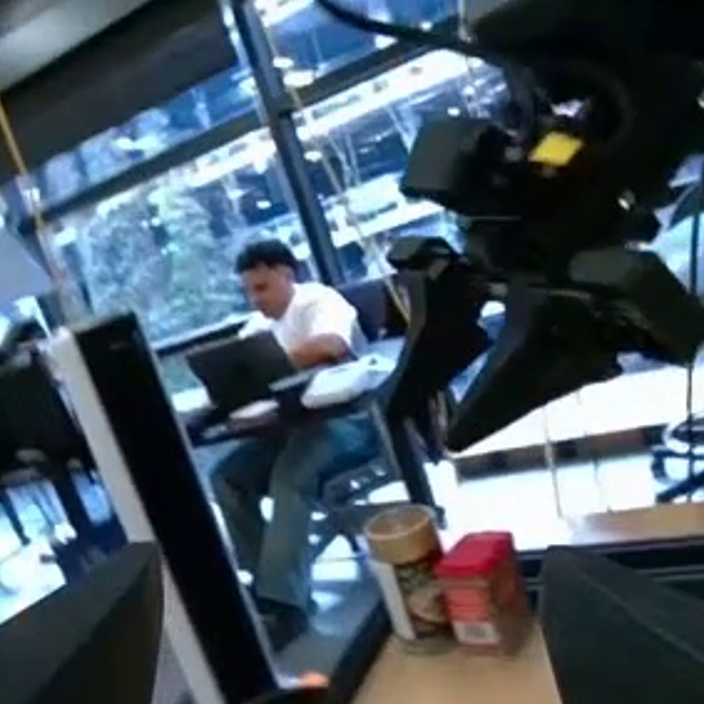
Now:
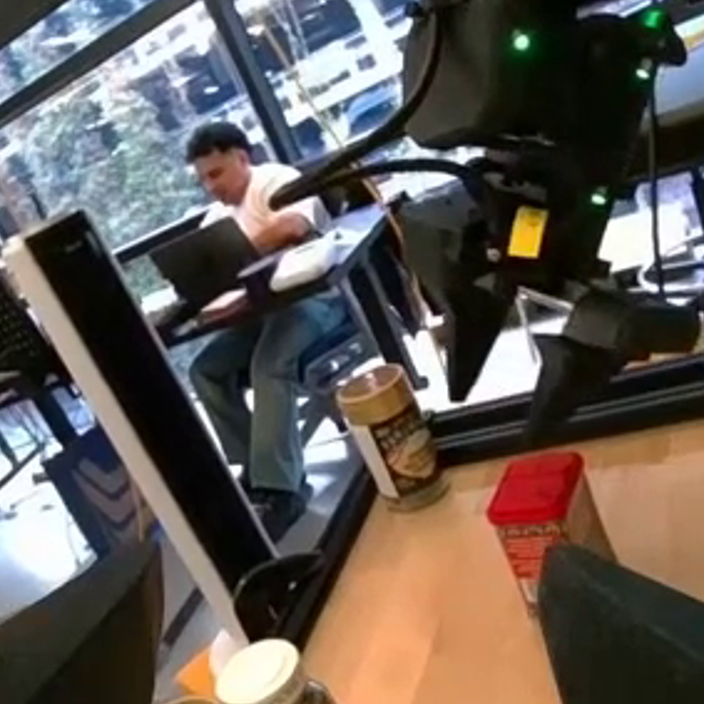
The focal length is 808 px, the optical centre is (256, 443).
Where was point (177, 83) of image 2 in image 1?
[233, 195]
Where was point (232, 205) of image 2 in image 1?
[273, 318]
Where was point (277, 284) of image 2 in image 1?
[308, 401]
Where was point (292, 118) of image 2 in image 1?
[338, 240]
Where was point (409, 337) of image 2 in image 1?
[430, 465]
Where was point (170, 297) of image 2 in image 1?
[201, 399]
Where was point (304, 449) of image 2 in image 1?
[314, 564]
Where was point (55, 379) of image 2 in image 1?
[78, 464]
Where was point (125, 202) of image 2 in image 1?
[167, 299]
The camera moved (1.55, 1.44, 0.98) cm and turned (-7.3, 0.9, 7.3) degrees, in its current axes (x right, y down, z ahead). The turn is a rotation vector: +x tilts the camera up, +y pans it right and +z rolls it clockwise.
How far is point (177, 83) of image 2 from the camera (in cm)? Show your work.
Same point in image 1: (233, 195)
Lens distortion: small
Corrected for the turn = (233, 195) rotated by (7.3, -0.9, -7.3) degrees = (179, 83)
Disparity in x = 179 - 177 = 2 px, too small to triangulate
Estimated depth ≈ 315.3 cm
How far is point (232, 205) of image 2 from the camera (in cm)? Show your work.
Same point in image 1: (273, 318)
Lens distortion: small
Corrected for the turn = (273, 318) rotated by (7.3, -0.9, -7.3) degrees = (237, 210)
Disparity in x = 237 - 232 = 5 px, too small to triangulate
Estimated depth ≈ 278.7 cm
